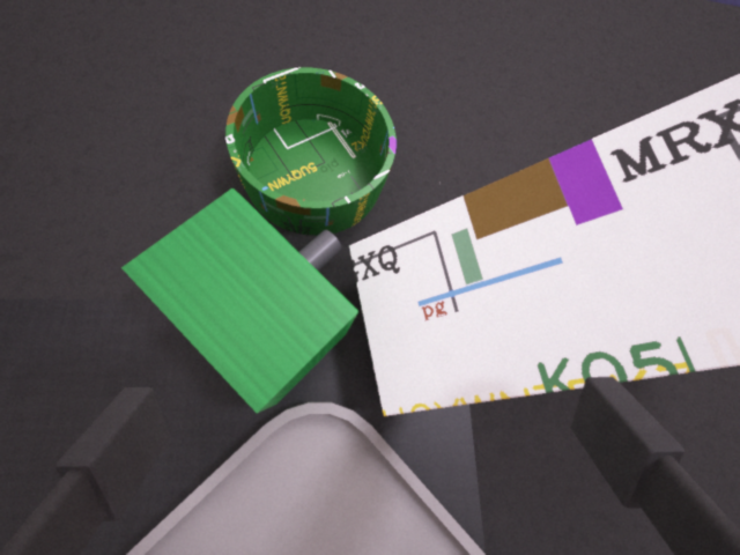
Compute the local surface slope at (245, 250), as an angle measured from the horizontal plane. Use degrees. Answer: 0
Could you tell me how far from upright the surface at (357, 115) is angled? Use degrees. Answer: 2
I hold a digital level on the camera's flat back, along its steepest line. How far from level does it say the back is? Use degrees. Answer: 19
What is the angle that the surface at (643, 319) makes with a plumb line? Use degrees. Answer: 49
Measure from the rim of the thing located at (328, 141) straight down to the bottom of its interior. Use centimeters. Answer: 3.1
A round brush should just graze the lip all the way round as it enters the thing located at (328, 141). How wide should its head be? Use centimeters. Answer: 7.3
